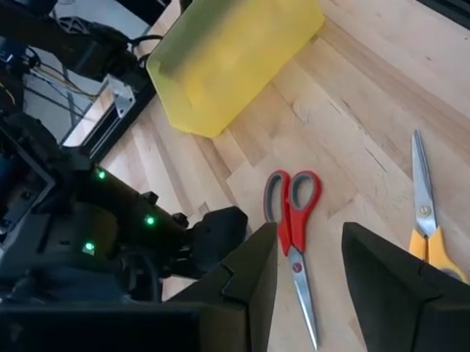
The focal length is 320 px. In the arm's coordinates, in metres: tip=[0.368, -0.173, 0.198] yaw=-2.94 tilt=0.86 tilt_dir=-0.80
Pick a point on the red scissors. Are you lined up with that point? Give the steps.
Red scissors: at (292, 221)
Going straight down, the gripper lands at: (423, 270)
Error right in the image: about -0.128 m
Error up in the image: about 0.057 m
Image right, in the arm's axes = (cos(yaw), sin(yaw)) = (cos(-2.94), sin(-2.94)) = (-0.980, -0.200)
Image up, in the arm's axes = (-sin(yaw), cos(yaw)) = (0.200, -0.980)
Move = error right * image right + error up * image up = -0.128 * (-0.980, -0.200) + 0.057 * (0.200, -0.980) = (0.137, -0.030) m
Goal = tip + move = (0.368, -0.173) + (0.137, -0.030) = (0.505, -0.203) m
Length of the move = sqrt(0.137^2 + (-0.030)^2) = 0.140 m
Lined up (within 0.02 m)? 0.140 >= 0.02, so no
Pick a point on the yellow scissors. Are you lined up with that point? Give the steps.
Yellow scissors: at (427, 247)
Going straight down, the gripper lands at: (423, 270)
Error right in the image: about 0.007 m
Error up in the image: about 0.019 m
Image right, in the arm's axes = (cos(yaw), sin(yaw)) = (cos(-2.94), sin(-2.94)) = (-0.980, -0.200)
Image up, in the arm's axes = (-sin(yaw), cos(yaw)) = (0.200, -0.980)
Move = error right * image right + error up * image up = 0.007 * (-0.980, -0.200) + 0.019 * (0.200, -0.980) = (-0.003, -0.020) m
Goal = tip + move = (0.368, -0.173) + (-0.003, -0.020) = (0.365, -0.193) m
Length of the move = sqrt((-0.003)^2 + (-0.020)^2) = 0.02022 m
Lined up (within 0.02 m)? 0.02022 >= 0.02, so no
